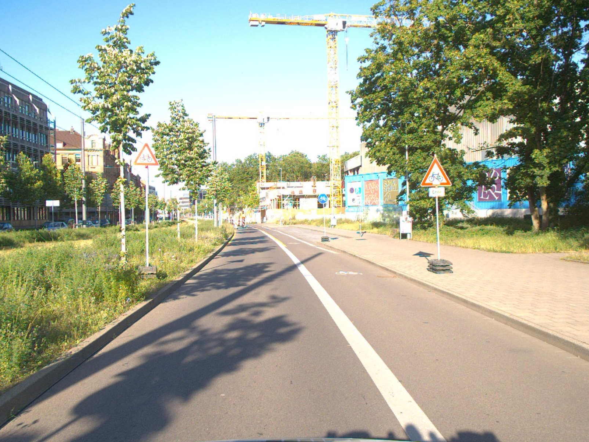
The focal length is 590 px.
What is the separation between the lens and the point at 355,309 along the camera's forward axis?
1006 cm

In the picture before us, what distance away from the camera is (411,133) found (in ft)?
110

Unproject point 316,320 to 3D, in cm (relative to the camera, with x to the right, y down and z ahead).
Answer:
(33, 141, 887)

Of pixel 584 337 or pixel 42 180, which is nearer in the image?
pixel 584 337

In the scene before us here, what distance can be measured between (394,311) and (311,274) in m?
6.29

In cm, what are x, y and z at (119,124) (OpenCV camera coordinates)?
(-418, -220, 1412)

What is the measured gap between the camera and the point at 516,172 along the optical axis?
29.8 meters

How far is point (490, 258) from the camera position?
750 inches

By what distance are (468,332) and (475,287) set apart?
13.4ft

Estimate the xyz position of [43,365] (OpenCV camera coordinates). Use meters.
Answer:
(-2.44, 1.34, 5.73)

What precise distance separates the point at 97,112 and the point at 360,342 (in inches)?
374

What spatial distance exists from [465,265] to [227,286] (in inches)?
291

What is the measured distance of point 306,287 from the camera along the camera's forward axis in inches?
517

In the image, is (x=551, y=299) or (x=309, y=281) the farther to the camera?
(x=309, y=281)

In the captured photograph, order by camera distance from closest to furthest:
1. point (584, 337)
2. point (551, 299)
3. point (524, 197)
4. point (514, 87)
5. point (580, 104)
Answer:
1. point (584, 337)
2. point (551, 299)
3. point (514, 87)
4. point (580, 104)
5. point (524, 197)

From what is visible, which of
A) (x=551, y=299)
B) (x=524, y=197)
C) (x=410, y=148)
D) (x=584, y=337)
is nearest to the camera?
(x=584, y=337)

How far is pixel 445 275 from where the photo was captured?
14.7 metres

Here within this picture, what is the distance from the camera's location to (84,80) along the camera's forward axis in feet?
45.1

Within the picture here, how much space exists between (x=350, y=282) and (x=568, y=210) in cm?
2116

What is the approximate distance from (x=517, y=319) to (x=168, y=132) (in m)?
17.9

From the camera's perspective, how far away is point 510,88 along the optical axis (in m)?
26.7

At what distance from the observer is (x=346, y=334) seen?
7.79m

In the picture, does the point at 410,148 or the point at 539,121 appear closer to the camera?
the point at 539,121
